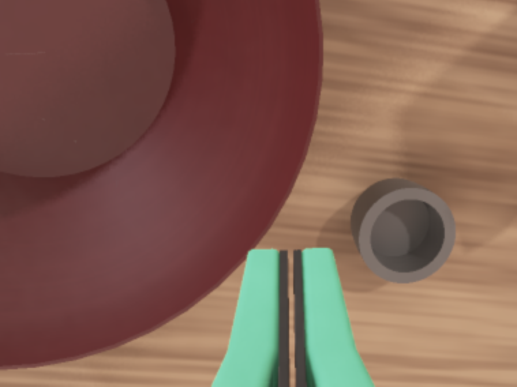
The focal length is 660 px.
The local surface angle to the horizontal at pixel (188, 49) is 47 deg.
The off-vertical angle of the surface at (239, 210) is 31 deg.
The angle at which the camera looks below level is 73 deg.
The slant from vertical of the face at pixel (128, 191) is 41 deg.
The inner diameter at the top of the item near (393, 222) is 3cm.
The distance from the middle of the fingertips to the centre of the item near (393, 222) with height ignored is 7cm.
